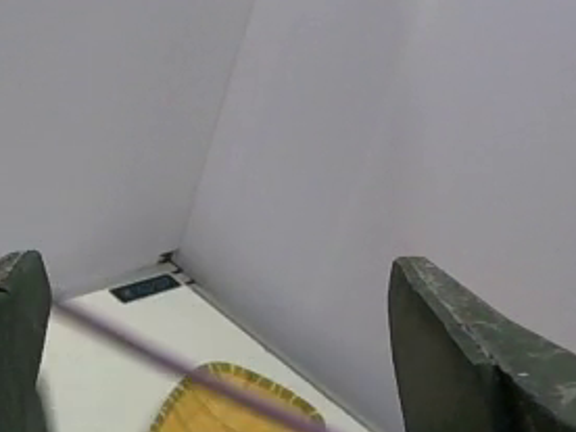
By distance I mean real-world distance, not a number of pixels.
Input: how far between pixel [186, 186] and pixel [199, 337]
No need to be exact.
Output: About 233 mm, straight-line.
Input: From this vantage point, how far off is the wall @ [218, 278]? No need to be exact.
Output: It's about 1189 mm away.
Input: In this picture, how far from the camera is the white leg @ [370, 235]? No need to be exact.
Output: I don't see the white leg anywhere in the frame.
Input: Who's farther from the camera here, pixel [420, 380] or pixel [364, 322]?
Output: The more distant is pixel [364, 322].
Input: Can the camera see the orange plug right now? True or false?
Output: False
